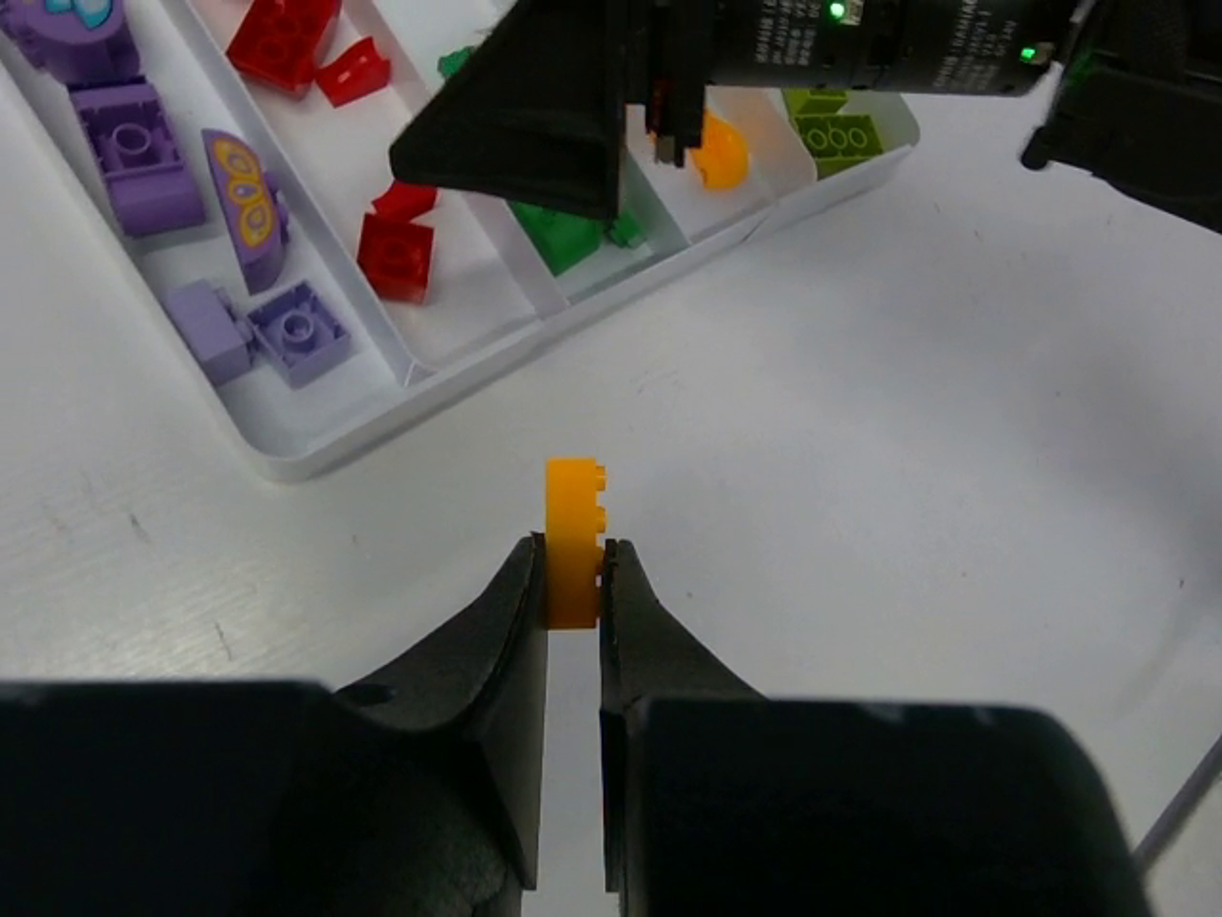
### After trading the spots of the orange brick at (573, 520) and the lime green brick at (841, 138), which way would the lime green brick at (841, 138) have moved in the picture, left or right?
left

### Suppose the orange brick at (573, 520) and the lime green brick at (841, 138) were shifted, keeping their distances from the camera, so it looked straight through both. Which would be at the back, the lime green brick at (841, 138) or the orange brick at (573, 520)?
the lime green brick

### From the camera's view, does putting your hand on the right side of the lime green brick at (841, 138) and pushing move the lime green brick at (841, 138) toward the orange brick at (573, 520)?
yes

